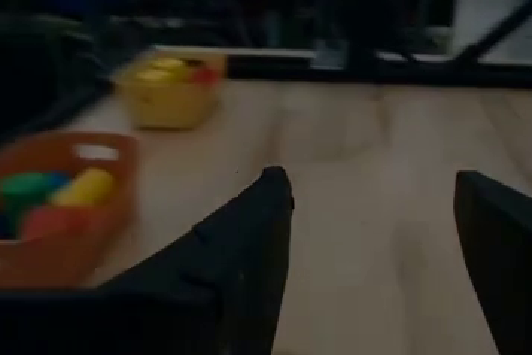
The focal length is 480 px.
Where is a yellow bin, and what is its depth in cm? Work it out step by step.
Pixel: (170, 102)
Edge pixels: (115, 89), (218, 89)
Apparent size = 218 - 115 = 103 px
True size ~ 12.1 cm
Distance from the camera = focal length * true size / apparent size = 480 * 12.1 / 103 = 56.4 cm
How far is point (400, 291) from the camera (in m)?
0.333
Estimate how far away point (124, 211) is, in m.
0.384
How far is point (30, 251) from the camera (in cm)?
28.7
